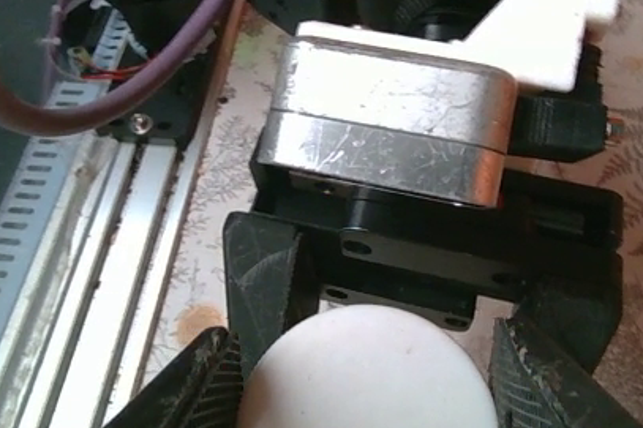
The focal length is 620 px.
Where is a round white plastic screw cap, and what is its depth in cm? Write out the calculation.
Position in the image: (368, 419)
Edge pixels: (240, 412), (493, 412)
Apparent size = 493 - 240 = 253 px
True size ~ 3.6 cm
Depth = focal length * true size / apparent size = 620 * 3.6 / 253 = 8.8 cm
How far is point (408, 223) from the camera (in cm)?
15.7
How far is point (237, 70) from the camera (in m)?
0.472
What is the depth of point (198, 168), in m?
0.426
